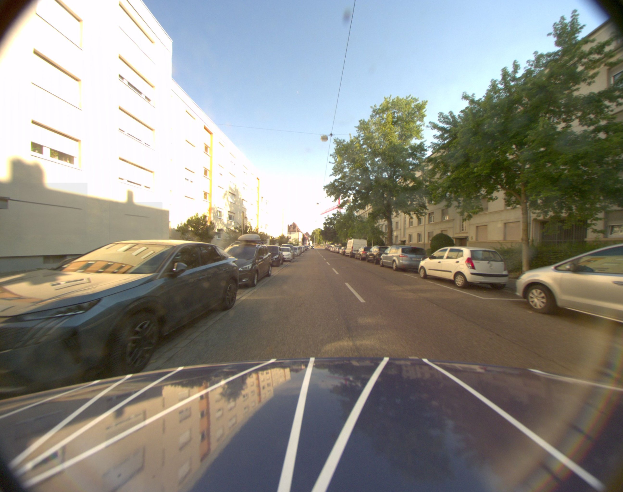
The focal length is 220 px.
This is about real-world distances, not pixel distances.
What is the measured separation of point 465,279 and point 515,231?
60.2ft

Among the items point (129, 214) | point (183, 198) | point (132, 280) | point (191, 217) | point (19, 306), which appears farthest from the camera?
point (191, 217)

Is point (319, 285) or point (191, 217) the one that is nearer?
point (319, 285)

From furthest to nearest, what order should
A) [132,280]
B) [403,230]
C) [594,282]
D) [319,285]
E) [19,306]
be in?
[403,230] > [319,285] > [594,282] > [132,280] > [19,306]

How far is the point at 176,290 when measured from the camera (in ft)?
11.1

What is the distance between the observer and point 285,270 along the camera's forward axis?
15024mm

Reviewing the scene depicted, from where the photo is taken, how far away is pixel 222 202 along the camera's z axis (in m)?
28.9

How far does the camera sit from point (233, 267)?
18.8 ft

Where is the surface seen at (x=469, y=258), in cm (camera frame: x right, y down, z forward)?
(554, 35, 775)

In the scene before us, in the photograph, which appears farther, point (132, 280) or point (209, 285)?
point (209, 285)

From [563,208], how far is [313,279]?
42.0ft

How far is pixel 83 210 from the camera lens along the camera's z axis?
33.8 ft

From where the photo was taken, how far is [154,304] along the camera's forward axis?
9.52ft

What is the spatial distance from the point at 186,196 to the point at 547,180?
2550 cm

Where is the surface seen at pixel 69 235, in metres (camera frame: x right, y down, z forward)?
(-10.84, -0.56, 9.75)

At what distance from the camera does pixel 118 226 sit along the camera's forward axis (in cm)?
1263

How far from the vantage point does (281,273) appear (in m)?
13.4

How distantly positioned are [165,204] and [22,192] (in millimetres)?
7276

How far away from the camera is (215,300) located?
4.55 meters

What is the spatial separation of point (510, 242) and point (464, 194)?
1293 centimetres

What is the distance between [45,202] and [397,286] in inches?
582

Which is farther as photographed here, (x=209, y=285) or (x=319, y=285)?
(x=319, y=285)

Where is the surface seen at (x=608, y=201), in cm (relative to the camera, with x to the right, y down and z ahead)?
(1243, -198, 918)
